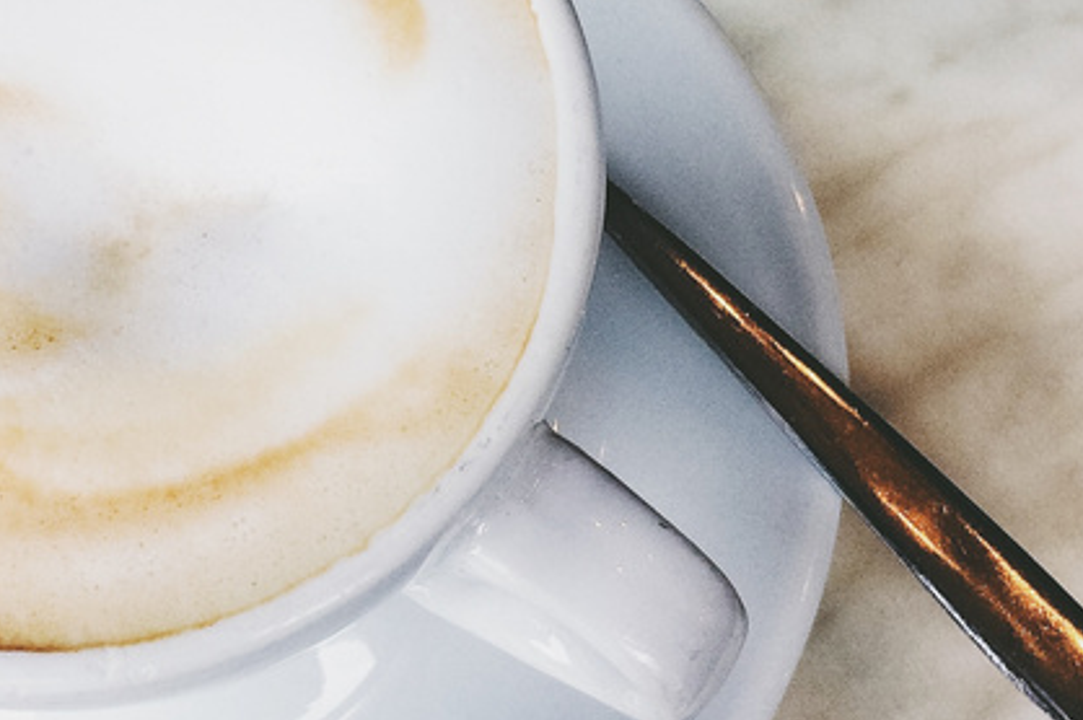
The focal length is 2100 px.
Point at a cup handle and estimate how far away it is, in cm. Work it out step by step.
Position in the image: (586, 586)
Edge pixels: (470, 514), (726, 672)
Apparent size = sqrt((726 - 470)^2 + (672 - 514)^2) = 301 px
Physical size ≈ 2.7 cm
Depth = focal length * physical size / apparent size = 2100 * 2.7 / 301 = 18.8 cm
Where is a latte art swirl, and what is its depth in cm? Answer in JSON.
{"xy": [66, 190], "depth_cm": 20.4}
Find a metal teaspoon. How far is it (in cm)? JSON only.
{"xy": [895, 488], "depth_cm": 21.5}
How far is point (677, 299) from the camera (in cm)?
22.3
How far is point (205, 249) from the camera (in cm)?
20.2
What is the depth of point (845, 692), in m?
0.228
